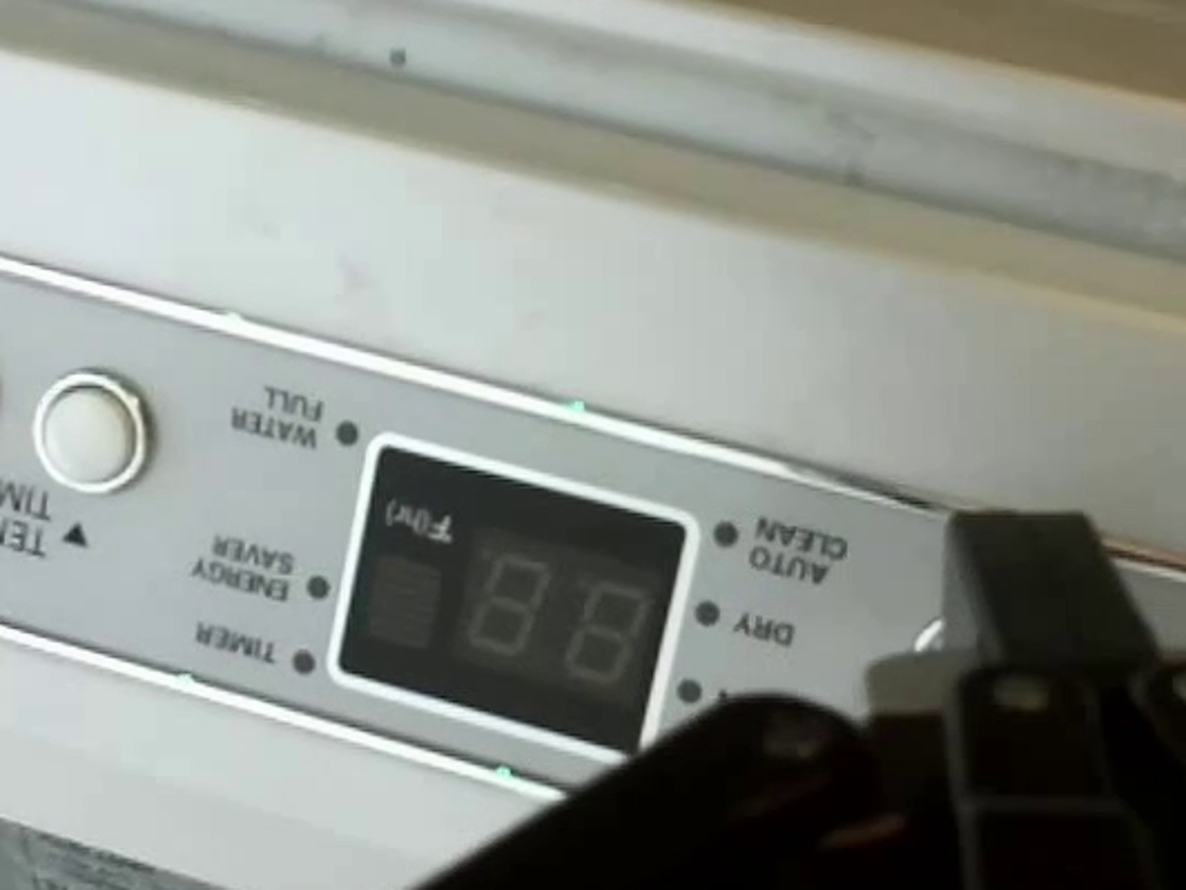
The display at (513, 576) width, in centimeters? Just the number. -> 4.1
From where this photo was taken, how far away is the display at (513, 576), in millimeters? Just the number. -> 201
